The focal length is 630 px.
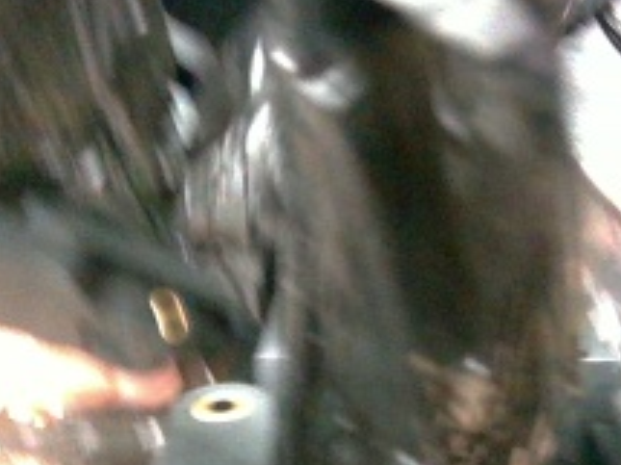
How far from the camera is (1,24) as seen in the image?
11.1cm

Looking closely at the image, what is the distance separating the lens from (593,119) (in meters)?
1.51

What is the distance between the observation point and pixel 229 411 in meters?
0.08

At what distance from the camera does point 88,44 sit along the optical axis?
120 millimetres

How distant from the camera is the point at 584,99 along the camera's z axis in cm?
155.8
